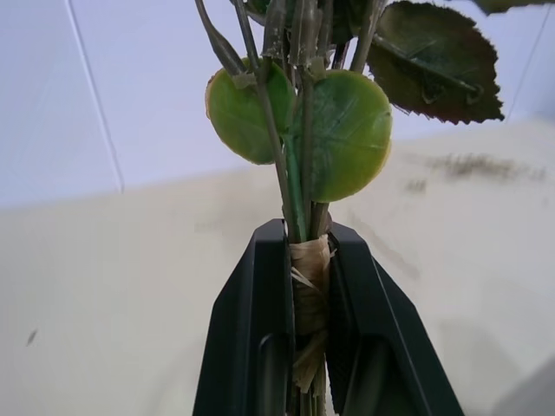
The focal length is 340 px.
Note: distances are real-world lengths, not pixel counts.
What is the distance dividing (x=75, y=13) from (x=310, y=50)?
454 millimetres

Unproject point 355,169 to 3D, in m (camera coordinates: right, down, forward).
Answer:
(0.018, -0.009, 0.078)

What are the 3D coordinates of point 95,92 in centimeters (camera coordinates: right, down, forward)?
(-24.5, -15.9, 45.5)

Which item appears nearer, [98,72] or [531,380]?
[531,380]

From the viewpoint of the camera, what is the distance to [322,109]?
0.078m

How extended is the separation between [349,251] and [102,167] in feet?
1.724

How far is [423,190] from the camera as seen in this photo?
1.608 feet

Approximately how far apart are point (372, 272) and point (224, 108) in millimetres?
53

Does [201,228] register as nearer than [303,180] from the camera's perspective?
No

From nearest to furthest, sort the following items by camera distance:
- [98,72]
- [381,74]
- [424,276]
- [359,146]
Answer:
[359,146], [381,74], [424,276], [98,72]

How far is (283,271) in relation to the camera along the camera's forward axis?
6.9 centimetres

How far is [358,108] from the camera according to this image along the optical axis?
0.077 m

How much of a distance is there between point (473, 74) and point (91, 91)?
48.6cm

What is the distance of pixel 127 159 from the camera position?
20.31 inches

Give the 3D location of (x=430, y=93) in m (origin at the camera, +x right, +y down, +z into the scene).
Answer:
(0.044, -0.034, 0.099)

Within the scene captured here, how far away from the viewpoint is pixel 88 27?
1.350 ft

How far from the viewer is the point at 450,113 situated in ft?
0.327

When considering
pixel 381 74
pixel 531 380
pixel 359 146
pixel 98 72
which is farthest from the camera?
pixel 98 72

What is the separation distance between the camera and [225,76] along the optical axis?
0.279 feet

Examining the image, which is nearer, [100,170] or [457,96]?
[457,96]

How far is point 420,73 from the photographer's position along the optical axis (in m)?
0.098

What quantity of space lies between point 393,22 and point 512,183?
51.8 cm

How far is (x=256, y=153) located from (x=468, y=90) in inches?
2.50
